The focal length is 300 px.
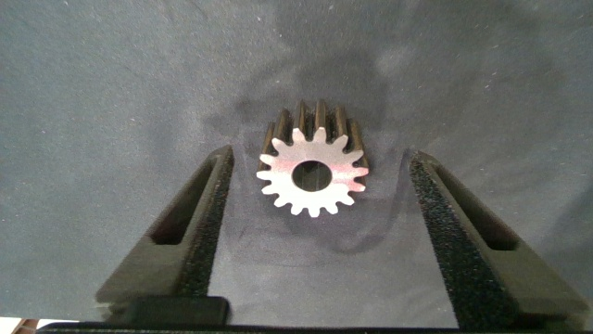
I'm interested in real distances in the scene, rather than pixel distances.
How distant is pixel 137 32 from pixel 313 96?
69 mm

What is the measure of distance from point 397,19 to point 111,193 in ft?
0.515

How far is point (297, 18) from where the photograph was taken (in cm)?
10.4

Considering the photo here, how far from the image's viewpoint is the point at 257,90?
0.394 feet

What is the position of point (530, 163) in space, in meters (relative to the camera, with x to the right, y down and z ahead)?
(0.106, -0.001, 0.135)

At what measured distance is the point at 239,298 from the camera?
0.211m

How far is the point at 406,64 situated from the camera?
0.366ft

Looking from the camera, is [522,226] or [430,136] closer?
[430,136]

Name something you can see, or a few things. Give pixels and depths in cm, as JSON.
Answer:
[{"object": "smaller gear", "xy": [313, 172], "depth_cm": 12.1}]

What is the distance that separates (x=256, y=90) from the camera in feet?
0.394

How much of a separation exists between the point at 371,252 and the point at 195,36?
14.2 centimetres

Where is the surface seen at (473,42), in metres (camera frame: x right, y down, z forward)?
(0.063, -0.044, 0.106)

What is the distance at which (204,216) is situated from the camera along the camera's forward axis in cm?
8.5

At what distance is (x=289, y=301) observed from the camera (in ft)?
0.692

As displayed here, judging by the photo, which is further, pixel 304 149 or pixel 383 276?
pixel 383 276

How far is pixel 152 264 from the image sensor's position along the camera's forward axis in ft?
0.232

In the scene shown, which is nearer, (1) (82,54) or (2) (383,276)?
(1) (82,54)

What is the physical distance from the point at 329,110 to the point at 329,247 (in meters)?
0.086
